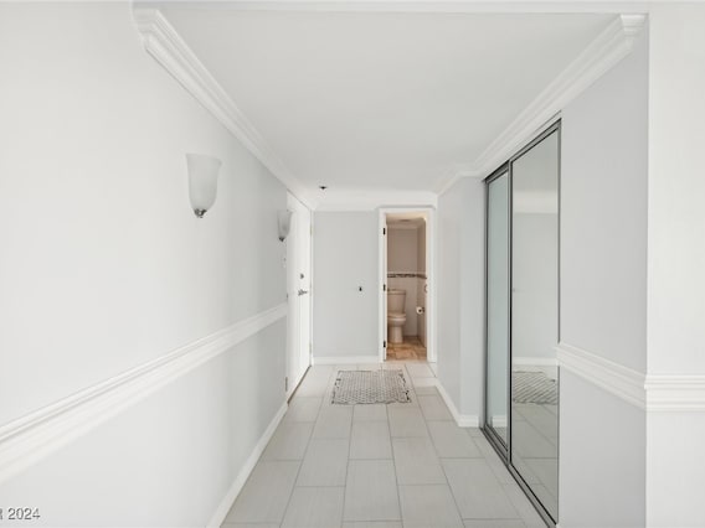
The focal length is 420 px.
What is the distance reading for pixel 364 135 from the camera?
2882mm

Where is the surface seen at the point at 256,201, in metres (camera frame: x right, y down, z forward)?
(-0.69, -0.45, 3.08)

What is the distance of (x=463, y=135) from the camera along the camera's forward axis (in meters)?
2.85

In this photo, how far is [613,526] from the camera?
1.59m

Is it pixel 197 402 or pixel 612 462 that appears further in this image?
pixel 197 402

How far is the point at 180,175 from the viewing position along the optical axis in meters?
1.87

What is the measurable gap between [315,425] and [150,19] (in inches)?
127

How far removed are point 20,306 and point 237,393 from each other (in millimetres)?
1766

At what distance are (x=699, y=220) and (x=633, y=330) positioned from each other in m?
0.43

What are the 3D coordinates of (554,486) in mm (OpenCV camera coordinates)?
(1120, 1236, 2306)

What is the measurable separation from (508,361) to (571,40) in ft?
7.29

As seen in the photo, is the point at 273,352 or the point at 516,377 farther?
the point at 273,352

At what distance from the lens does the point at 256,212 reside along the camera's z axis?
3.08 metres

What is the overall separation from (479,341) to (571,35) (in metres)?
2.65

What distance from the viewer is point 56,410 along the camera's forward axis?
1127mm

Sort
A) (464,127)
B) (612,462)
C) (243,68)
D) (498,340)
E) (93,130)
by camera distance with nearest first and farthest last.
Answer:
(93,130) → (612,462) → (243,68) → (464,127) → (498,340)

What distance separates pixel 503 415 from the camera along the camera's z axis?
10.8 feet

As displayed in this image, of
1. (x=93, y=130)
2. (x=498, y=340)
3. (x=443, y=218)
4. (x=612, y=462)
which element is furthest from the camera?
(x=443, y=218)

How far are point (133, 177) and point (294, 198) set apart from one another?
3399 millimetres

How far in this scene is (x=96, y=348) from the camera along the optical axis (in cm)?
130

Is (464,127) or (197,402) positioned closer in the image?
(197,402)

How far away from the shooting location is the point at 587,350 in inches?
70.6

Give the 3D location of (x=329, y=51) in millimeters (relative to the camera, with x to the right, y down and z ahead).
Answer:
(-92, -867, 1725)
